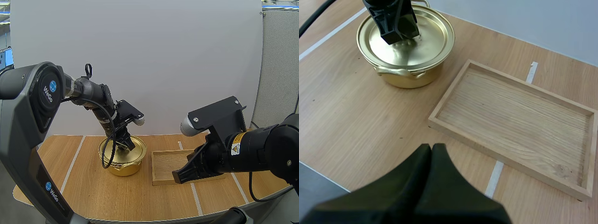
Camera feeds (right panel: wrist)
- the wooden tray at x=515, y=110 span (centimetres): 26.1
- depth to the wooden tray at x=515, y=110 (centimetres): 38.0
